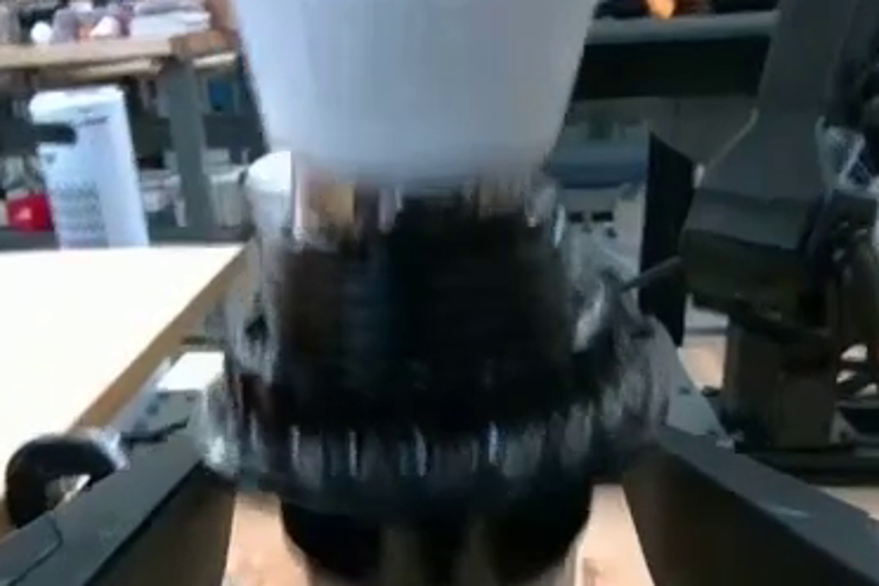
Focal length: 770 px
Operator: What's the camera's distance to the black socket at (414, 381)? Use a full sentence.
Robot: The black socket at (414, 381) is at a depth of 0.081 m.
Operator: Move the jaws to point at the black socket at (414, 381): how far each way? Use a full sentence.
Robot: To point right at the black socket at (414, 381), I need to shift 0.005 m left and 0.022 m up.
